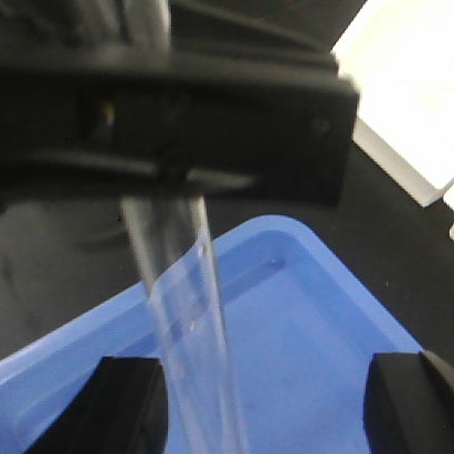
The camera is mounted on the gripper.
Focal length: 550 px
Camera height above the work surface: 0.37 metres
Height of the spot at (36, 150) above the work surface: 0.31 metres
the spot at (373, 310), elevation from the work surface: 0.03 metres
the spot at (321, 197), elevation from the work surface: 0.30 metres
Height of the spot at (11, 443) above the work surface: 0.00 metres
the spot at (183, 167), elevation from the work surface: 0.30 metres
